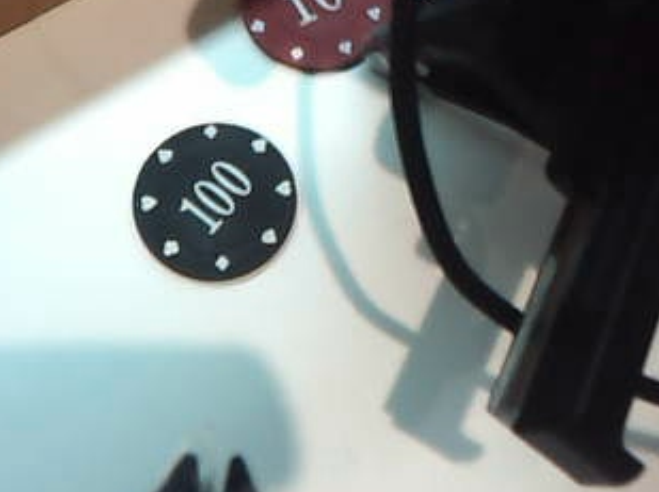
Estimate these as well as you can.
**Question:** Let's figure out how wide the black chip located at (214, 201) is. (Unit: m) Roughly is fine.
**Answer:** The width of the black chip located at (214, 201) is 0.04m.

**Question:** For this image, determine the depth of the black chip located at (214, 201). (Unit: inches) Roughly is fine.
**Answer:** The estimated depth of the black chip located at (214, 201) from the camera is 9in.

